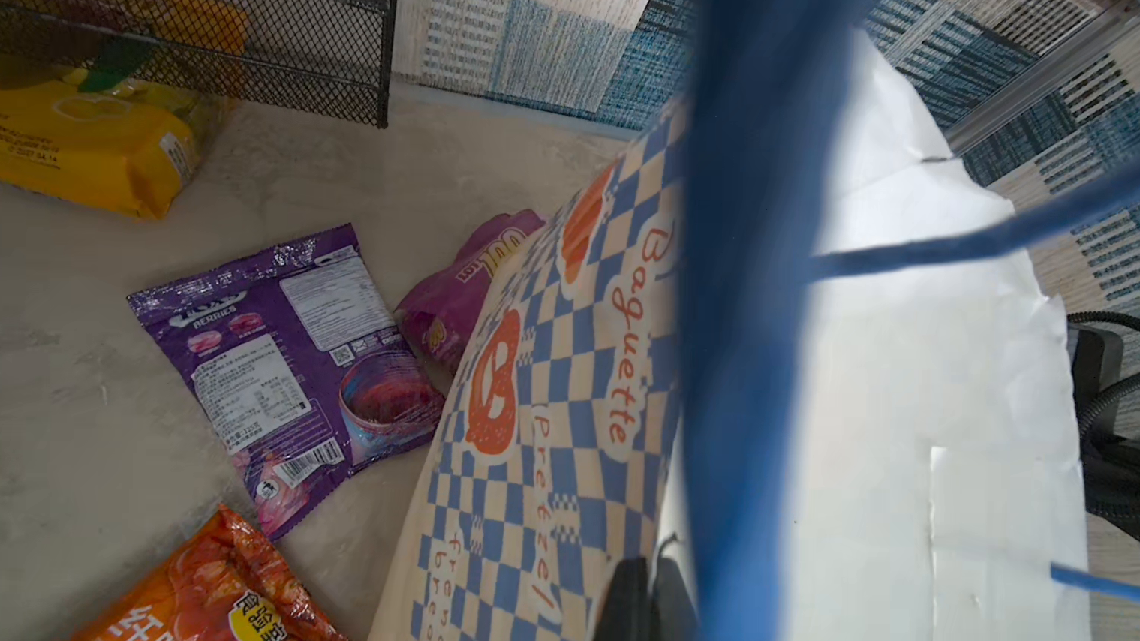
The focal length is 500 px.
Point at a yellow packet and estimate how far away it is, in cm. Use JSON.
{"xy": [70, 151], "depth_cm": 30.1}
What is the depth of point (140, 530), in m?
0.298
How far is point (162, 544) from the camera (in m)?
0.300
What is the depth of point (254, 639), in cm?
27.8
